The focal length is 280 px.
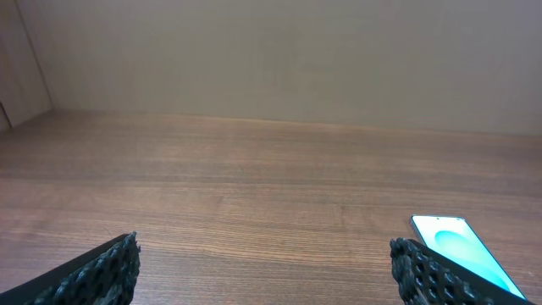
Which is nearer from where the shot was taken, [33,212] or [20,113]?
[33,212]

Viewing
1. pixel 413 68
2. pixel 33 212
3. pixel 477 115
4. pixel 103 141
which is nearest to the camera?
pixel 33 212

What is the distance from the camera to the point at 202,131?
569mm

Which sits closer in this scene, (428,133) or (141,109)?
(428,133)

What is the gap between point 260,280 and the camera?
277 mm

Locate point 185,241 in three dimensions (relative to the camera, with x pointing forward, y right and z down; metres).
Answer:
(0.316, -0.100, 0.102)

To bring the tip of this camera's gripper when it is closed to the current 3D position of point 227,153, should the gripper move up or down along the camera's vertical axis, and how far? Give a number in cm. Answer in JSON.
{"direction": "up", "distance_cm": 3.3}

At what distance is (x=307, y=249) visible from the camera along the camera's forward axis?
1.028 ft

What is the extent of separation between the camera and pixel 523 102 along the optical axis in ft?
1.90

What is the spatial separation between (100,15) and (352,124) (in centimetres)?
57.6

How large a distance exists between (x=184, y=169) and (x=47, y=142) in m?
0.29

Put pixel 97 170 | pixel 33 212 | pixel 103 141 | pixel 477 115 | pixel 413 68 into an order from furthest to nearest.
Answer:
pixel 477 115, pixel 413 68, pixel 103 141, pixel 97 170, pixel 33 212

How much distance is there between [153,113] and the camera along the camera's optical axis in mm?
645

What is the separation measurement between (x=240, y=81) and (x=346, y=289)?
0.46m

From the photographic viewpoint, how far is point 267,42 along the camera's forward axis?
1.814 feet

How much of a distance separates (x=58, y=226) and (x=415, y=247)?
15.45 inches

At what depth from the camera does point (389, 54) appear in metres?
0.55

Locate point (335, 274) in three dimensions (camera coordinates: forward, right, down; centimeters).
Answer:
(28.6, 6.7, 12.7)

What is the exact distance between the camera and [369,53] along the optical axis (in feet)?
1.81

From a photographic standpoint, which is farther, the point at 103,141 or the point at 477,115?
the point at 477,115

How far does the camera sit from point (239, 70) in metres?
0.58

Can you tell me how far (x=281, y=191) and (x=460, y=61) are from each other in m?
0.46

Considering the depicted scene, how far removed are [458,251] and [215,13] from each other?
1.798 feet

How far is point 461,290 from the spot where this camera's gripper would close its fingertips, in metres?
0.06

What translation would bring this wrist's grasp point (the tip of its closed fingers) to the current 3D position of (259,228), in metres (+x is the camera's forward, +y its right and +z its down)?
(0.244, -0.014, 0.059)

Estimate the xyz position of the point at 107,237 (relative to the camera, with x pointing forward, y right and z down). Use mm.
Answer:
(317, -191, 98)

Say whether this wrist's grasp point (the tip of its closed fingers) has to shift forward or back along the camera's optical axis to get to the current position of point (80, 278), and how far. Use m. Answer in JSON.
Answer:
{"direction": "back", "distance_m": 0.028}
